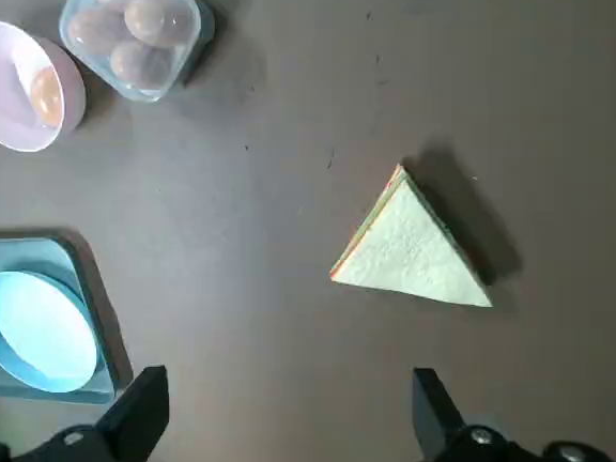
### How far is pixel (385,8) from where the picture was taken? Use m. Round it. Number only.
0.34

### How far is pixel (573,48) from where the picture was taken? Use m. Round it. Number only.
0.32

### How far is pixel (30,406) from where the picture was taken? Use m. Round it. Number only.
0.64

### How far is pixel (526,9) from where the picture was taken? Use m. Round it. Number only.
0.31

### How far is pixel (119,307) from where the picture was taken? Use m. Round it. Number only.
0.53

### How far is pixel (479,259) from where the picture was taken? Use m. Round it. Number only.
0.40

